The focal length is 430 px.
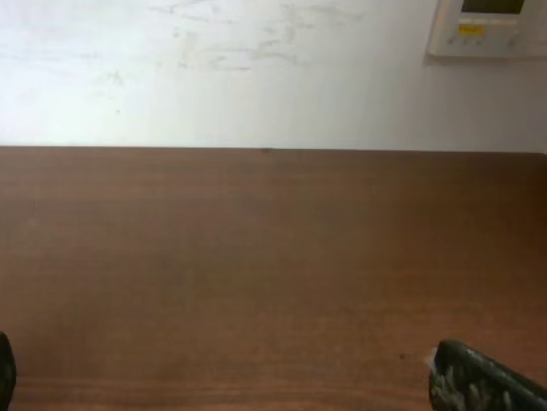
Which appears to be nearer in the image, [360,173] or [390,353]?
[390,353]

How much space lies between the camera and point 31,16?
0.493 meters

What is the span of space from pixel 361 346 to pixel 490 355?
95 mm

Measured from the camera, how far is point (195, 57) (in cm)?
55.4

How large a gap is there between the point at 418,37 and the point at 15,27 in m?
0.519

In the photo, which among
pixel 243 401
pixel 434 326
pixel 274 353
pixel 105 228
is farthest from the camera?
pixel 105 228

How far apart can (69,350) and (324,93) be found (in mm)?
462

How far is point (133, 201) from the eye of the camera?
0.472 meters

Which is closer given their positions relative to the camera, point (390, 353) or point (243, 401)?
point (243, 401)

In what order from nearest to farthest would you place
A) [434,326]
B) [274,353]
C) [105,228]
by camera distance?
[274,353] → [434,326] → [105,228]

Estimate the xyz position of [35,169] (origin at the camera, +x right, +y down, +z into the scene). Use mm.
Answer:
(-302, -45, 514)

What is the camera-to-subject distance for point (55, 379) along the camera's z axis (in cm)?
27.1

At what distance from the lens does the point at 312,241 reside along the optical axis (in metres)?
0.444

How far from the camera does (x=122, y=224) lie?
0.434 m

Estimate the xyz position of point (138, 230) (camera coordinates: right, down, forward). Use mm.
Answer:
(-137, 26, 425)

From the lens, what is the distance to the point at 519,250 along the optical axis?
1.534ft

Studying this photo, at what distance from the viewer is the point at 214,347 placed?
0.312 metres

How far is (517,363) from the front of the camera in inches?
13.17

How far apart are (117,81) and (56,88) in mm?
82

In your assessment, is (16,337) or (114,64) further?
(114,64)

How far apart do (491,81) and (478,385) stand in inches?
25.75

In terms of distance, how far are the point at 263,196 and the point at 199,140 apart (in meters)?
0.160

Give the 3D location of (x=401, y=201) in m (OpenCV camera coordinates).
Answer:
(0.151, -0.005, 0.534)
